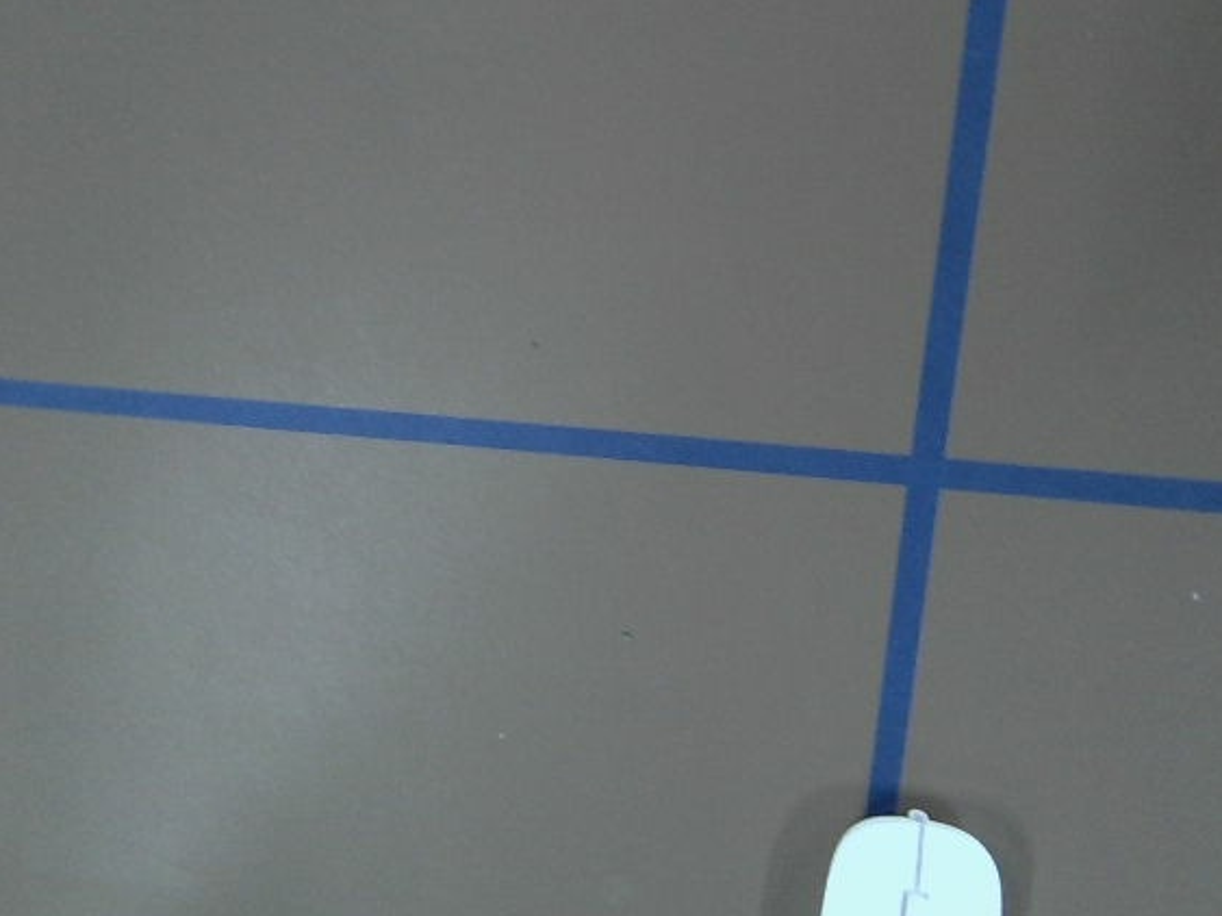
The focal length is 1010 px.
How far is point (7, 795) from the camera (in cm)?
41.4
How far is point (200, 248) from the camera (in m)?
0.34
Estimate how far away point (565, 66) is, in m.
0.30
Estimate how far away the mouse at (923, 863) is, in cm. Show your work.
Actual size: about 5.2 cm
Endpoints: (832, 863), (995, 863)
Size in pixels = 995 - 832 = 163 px
Depth = focal length * actual size / size in pixels = 1010 * 5.2 / 163 = 32.2 cm
